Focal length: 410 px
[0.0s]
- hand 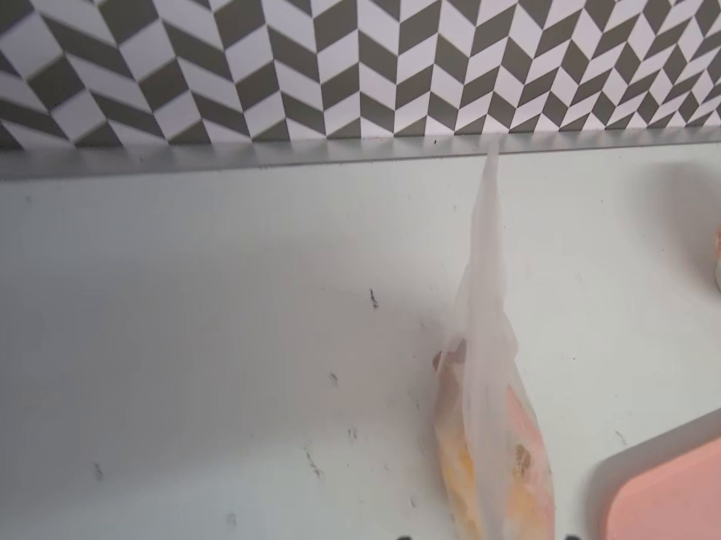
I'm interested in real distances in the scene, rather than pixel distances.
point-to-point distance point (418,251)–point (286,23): 147 millimetres
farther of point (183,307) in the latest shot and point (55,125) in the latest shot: point (55,125) in the latest shot
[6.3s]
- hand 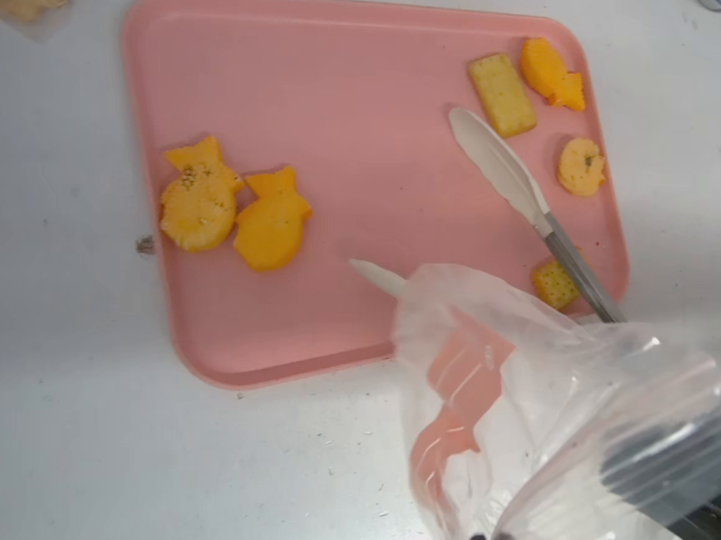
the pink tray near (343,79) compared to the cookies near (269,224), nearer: the cookies
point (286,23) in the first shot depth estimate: 277 millimetres
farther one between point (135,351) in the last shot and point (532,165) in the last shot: point (532,165) in the last shot
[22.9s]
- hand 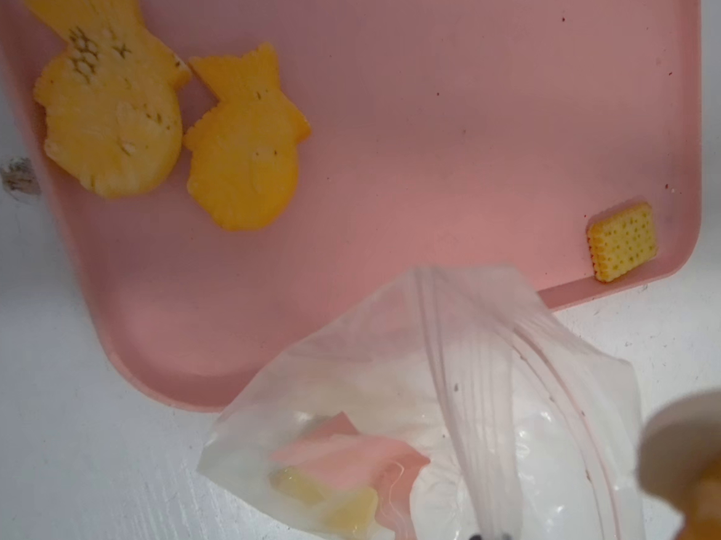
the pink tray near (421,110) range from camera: 196 millimetres
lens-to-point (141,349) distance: 180 millimetres
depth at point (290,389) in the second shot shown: 269 millimetres
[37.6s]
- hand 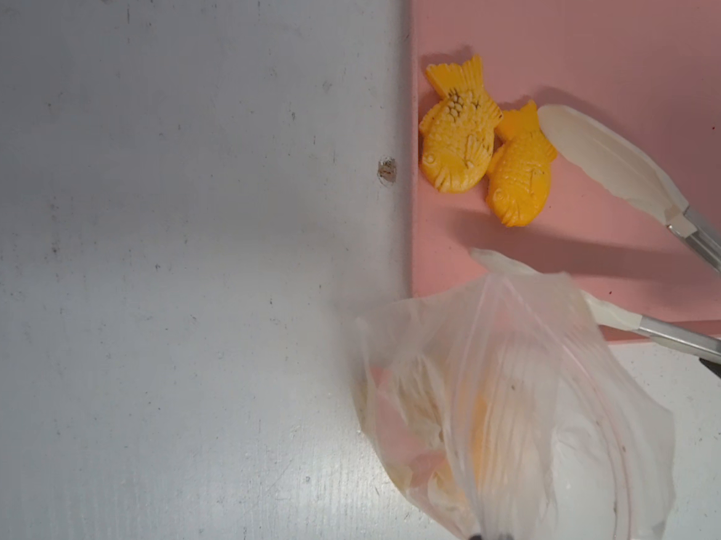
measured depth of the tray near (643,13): 237 millimetres
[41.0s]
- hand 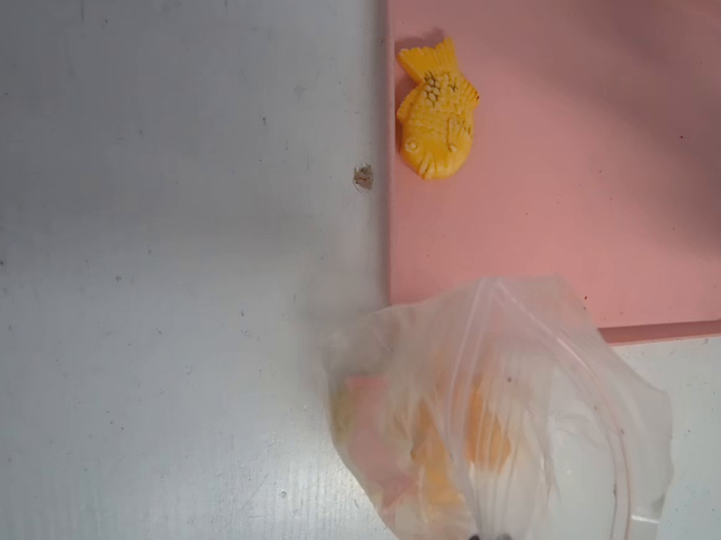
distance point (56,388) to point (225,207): 92 millimetres
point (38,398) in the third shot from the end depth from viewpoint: 177 millimetres
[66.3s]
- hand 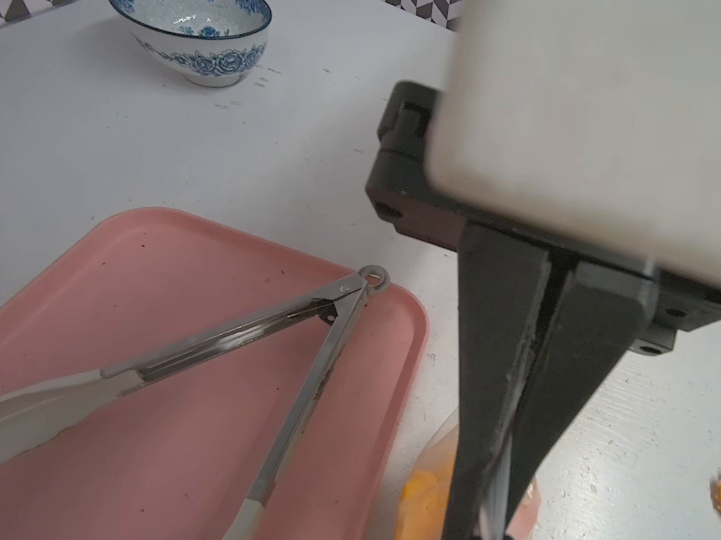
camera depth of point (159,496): 220 millimetres
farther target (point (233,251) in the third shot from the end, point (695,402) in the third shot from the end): point (695,402) in the third shot from the end
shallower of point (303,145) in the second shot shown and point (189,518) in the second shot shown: point (189,518) in the second shot shown
